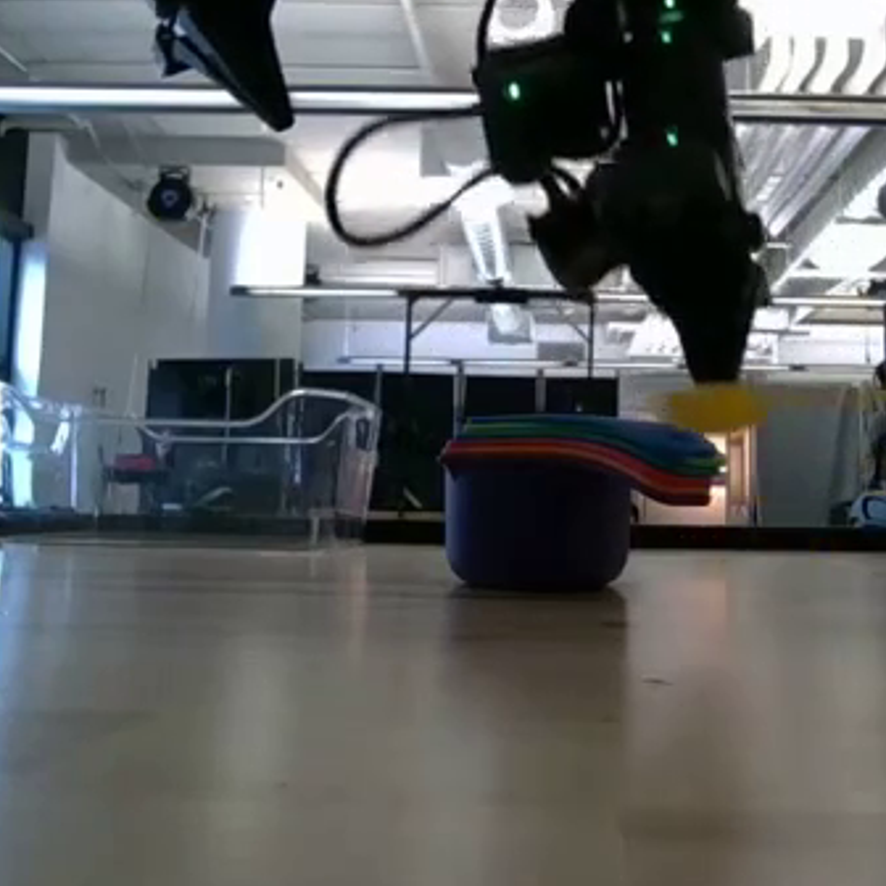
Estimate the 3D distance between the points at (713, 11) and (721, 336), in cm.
17.9
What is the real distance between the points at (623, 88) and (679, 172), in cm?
12.9
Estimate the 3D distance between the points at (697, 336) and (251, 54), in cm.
30.3
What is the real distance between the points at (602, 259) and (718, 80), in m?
0.11
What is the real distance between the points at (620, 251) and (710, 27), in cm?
12.6
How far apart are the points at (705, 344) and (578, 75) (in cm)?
16.0
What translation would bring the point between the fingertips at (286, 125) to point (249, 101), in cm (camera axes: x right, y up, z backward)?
-1.9, 1.1, 0.8
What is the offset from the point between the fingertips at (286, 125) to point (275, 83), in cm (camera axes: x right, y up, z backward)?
-0.2, 2.0, 1.3
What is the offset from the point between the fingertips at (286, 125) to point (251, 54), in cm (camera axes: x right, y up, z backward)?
-1.3, 3.3, 2.2
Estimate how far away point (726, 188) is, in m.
0.36
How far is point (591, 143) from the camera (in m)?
0.47
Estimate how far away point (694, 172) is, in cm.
36.1
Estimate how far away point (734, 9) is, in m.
0.46
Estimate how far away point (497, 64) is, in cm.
48.7
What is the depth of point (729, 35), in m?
0.47
